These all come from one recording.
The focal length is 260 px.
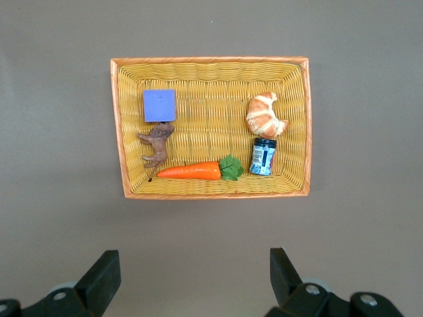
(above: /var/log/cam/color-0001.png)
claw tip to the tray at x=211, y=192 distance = 38.4 cm
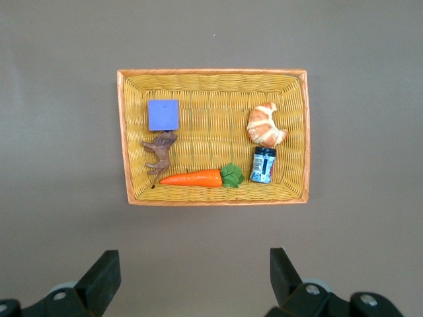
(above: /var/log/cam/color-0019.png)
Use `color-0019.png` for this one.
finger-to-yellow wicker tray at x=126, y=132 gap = 42.2 cm
